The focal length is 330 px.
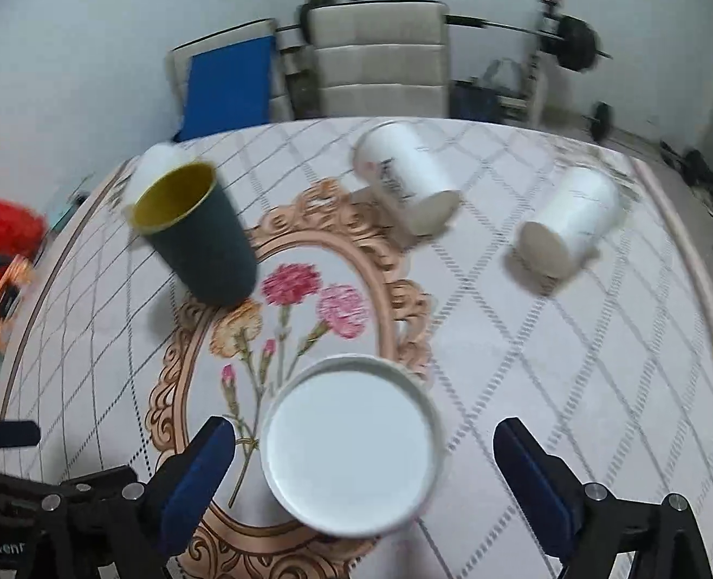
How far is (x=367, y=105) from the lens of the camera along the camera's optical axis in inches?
38.81

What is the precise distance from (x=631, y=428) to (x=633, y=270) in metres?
0.14

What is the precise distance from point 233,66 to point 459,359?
1003mm

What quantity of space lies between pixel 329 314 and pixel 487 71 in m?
2.11

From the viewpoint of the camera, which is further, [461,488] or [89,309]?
[89,309]

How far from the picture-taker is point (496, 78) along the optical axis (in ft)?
5.45

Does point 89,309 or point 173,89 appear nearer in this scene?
point 89,309

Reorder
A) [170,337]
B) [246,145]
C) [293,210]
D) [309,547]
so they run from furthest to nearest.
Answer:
[246,145]
[293,210]
[170,337]
[309,547]

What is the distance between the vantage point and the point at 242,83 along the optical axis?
0.81m

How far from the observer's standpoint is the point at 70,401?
212 millimetres

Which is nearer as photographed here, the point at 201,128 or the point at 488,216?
the point at 488,216

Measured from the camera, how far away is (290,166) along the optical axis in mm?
342

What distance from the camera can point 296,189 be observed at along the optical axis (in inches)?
12.43

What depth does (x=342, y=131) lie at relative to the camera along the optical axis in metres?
0.37

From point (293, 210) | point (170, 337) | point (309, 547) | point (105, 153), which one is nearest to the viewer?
point (309, 547)

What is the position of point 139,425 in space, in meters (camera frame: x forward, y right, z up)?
(0.195, -0.159, -0.094)

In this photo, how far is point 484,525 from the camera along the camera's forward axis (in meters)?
0.14

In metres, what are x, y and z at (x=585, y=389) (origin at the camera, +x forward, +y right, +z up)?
(0.178, 0.150, -0.061)

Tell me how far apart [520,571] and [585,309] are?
185mm

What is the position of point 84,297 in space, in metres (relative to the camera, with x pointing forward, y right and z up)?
(0.284, -0.297, 0.001)

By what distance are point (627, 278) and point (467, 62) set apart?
2007mm

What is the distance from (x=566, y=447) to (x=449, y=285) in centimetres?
13.6

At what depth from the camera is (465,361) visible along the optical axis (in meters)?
0.20
